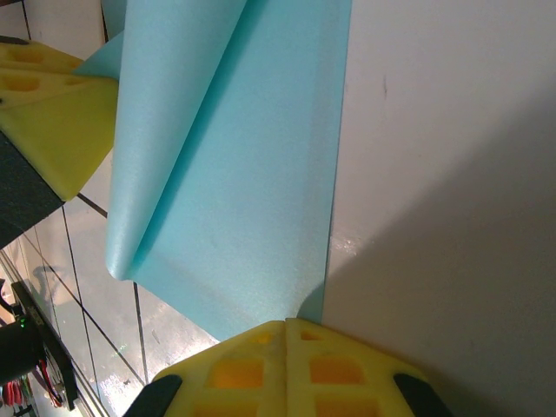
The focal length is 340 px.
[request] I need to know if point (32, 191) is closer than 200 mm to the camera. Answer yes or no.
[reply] yes
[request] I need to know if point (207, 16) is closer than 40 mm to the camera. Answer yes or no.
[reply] no
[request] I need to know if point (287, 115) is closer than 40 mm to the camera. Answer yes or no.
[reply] no
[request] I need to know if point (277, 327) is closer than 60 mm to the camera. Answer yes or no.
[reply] no
